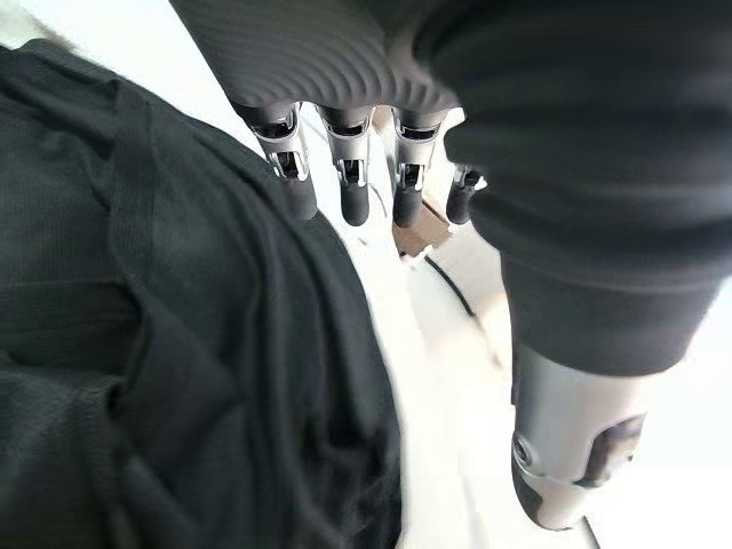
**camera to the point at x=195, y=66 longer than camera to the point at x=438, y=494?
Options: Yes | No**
Yes

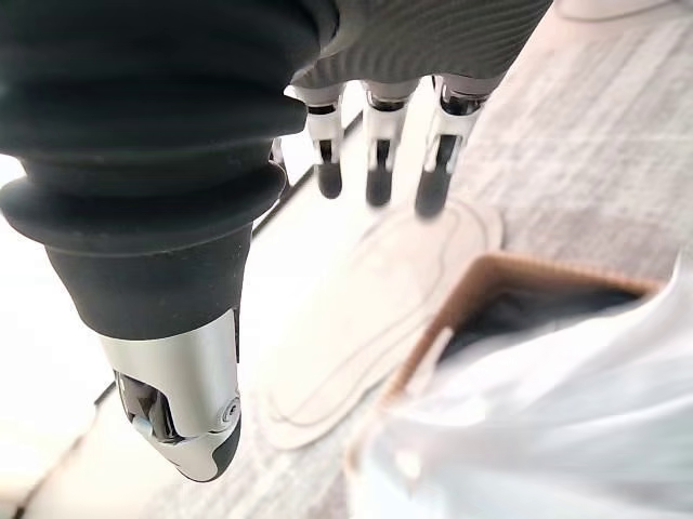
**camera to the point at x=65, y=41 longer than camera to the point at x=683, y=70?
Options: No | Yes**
No

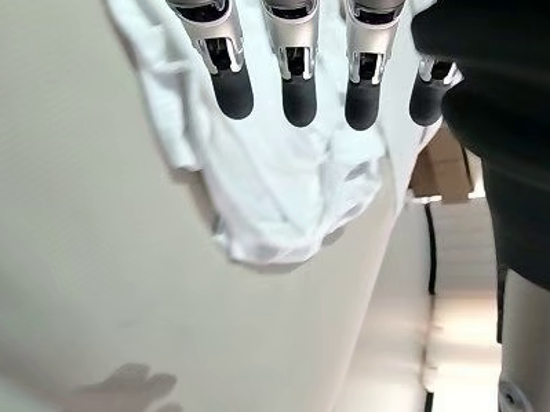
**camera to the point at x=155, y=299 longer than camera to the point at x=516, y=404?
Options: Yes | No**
Yes

